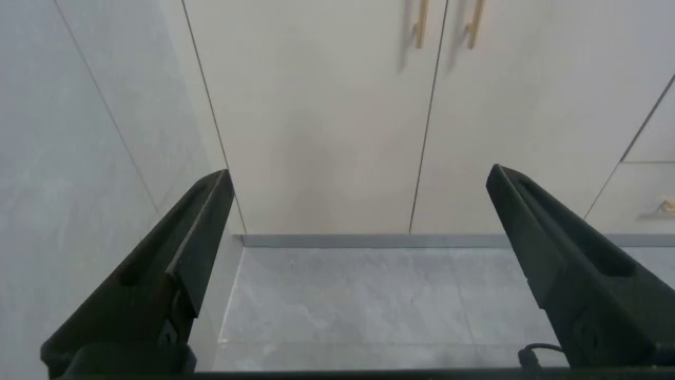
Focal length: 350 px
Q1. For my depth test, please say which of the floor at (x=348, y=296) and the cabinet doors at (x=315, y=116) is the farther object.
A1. The floor sits farther back.

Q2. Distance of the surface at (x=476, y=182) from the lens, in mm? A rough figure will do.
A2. Estimated at 674 mm.

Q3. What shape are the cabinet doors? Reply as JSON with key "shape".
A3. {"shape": "rectangular"}

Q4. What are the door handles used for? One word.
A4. Opening

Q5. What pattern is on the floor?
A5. The floor has faint, marble-like streaks.

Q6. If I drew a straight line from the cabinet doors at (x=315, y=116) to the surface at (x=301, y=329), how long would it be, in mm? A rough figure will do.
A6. Straight line: 447 mm.

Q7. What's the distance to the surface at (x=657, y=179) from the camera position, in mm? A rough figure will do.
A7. Estimated at 677 mm.

